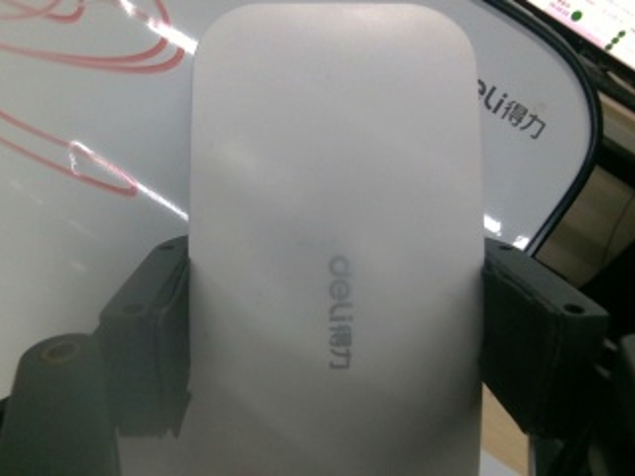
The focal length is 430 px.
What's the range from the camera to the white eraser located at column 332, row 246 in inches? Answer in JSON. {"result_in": 3.4}
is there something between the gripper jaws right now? Yes, there is
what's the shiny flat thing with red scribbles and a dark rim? A whiteboard
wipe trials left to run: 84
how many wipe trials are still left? There are 84 wipe trials left to run.
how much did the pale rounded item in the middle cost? Can't tell from the photo
